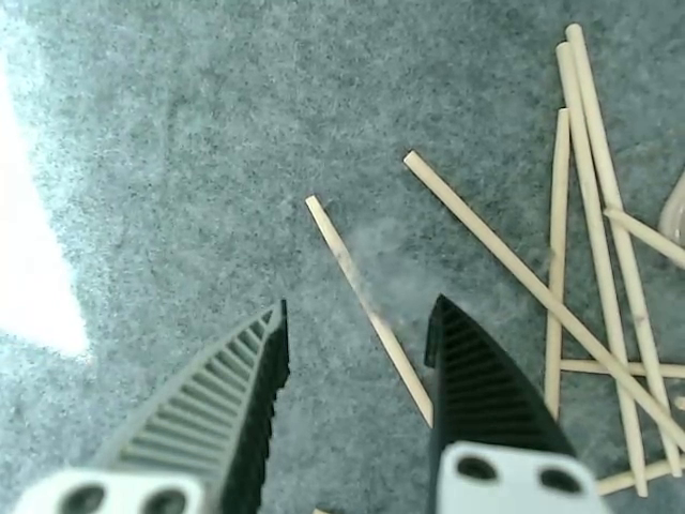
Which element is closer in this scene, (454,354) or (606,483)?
(454,354)

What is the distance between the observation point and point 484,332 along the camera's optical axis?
118mm

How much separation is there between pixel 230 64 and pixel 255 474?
0.450ft

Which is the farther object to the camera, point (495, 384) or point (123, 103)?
point (123, 103)

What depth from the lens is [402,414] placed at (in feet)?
0.638

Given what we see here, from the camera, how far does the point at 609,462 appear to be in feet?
0.657

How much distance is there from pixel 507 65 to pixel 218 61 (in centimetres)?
10.4

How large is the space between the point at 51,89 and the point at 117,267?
66 mm

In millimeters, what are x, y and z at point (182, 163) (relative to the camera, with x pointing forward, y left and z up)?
(176, 58, 35)

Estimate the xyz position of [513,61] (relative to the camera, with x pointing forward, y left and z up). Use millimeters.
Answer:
(176, -62, 72)

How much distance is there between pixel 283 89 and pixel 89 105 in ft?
0.225

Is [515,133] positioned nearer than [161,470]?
No

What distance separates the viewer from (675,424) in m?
0.196

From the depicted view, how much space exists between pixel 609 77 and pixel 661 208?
5.4 cm

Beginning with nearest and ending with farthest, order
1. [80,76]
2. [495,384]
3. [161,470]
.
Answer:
[161,470]
[495,384]
[80,76]

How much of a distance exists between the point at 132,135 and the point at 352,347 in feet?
0.371

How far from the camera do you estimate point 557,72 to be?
17.7cm

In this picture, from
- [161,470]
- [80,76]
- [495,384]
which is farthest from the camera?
[80,76]

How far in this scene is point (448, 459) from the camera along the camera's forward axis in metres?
0.077

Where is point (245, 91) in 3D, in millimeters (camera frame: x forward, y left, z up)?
(174, 35, 60)

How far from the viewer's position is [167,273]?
18.2 cm

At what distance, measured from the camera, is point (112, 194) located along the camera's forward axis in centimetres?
17.7

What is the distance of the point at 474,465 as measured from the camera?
0.078 metres
